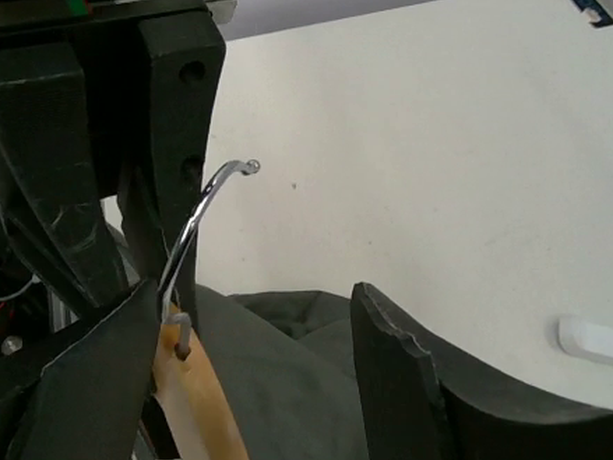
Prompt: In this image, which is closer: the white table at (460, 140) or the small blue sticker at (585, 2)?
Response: white table

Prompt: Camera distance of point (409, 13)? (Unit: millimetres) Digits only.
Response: 758

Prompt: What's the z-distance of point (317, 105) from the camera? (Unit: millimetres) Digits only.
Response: 669

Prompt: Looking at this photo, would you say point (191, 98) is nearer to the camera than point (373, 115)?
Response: yes

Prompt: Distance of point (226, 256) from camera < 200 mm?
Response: no

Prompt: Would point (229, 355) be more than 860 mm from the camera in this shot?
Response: no

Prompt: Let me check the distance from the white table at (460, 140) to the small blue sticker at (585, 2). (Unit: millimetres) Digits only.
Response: 323

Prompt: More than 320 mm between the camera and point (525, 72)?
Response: yes

